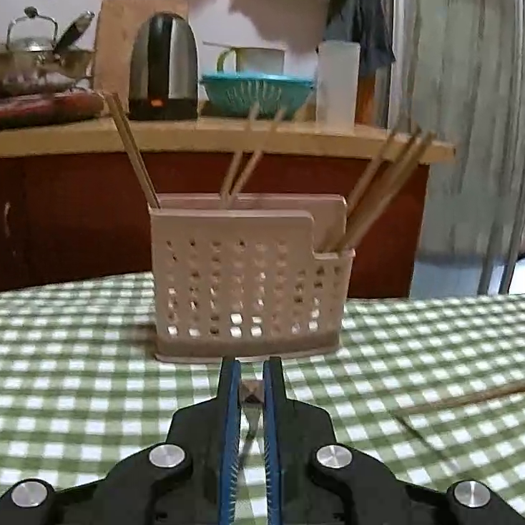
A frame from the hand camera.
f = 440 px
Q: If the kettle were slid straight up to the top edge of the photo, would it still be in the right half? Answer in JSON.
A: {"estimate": "no"}
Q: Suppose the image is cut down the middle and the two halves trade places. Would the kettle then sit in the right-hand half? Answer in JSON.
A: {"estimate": "yes"}
